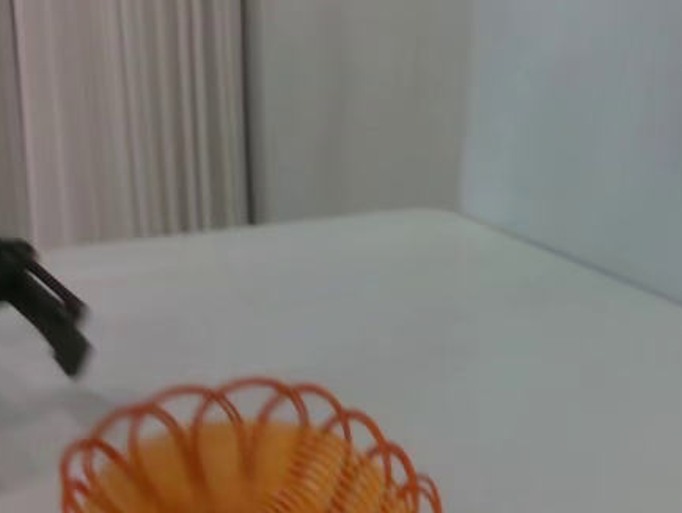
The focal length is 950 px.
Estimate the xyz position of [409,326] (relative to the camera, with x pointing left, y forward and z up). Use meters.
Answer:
(-0.046, 0.637, -0.047)

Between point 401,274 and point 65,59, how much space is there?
3.741ft

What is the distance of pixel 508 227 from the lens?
0.86m

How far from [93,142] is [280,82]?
1.183 ft

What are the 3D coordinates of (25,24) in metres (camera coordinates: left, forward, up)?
(0.536, 1.650, 0.397)

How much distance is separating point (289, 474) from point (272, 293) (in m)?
0.30

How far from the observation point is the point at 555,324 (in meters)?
0.64

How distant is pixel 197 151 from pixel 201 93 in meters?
0.11

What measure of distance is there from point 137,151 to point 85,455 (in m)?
1.43

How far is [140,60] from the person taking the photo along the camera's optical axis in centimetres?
173.0

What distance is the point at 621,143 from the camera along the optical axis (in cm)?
71.3

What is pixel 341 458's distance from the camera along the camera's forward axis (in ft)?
1.30

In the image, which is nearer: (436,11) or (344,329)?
(344,329)

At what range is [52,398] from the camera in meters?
0.54

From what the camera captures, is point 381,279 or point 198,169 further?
point 198,169

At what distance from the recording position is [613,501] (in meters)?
0.42

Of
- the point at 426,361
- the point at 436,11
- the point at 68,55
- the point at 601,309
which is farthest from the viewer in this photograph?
the point at 68,55

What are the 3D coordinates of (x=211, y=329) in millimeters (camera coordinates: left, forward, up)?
(85, 633, -48)

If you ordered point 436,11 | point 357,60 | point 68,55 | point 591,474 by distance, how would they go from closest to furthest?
point 591,474, point 436,11, point 357,60, point 68,55

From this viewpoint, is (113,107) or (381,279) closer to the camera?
(381,279)

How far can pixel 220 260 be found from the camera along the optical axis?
78.6cm

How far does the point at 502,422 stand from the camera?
49.8 centimetres

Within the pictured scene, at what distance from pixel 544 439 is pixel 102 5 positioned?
141.2 centimetres
